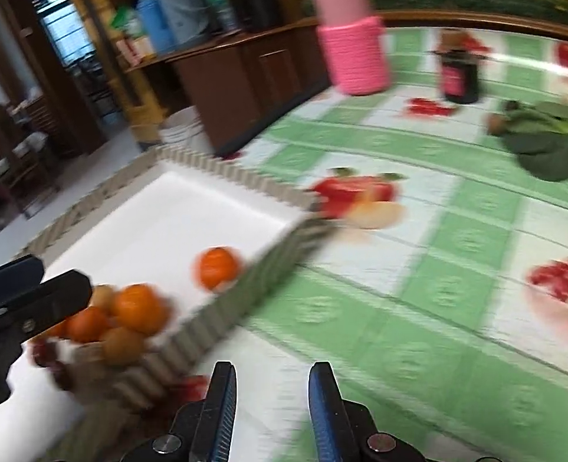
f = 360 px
camera-nearest of the surface at <32, 26> and the surface at <178, 343>	The surface at <178, 343>
distance the surface at <209, 288> to the surface at <258, 111>	1.4 m
the surface at <98, 117> z distance from camera	3.7 m
